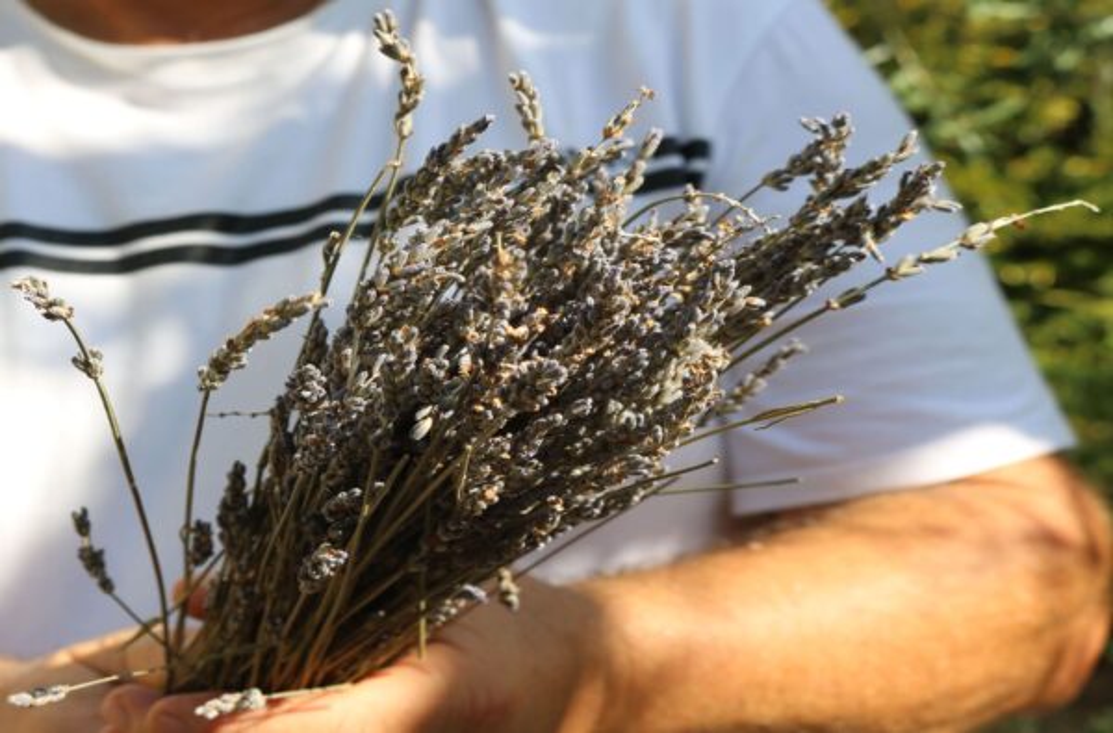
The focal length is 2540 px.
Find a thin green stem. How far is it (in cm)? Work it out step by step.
Pixel: (132, 481)
Edges: (69, 321), (169, 663)
Span in the image = sqrt((169 - 69)^2 + (663 - 321)^2) = 356 px
True span ≈ 16.5 cm
Depth = focal length * true span / span in the image = 2540 * 16.5 / 356 = 117.7 cm
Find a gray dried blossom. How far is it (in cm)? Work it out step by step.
Pixel: (405, 71)
Edges: (386, 12), (412, 132)
Span in the image = sqrt((412 - 386)^2 + (132 - 12)^2) = 123 px
True span ≈ 5.4 cm
Depth = focal length * true span / span in the image = 2540 * 5.4 / 123 = 111.5 cm
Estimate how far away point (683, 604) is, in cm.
153.8
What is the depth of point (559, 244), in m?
1.131
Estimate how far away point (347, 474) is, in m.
1.170
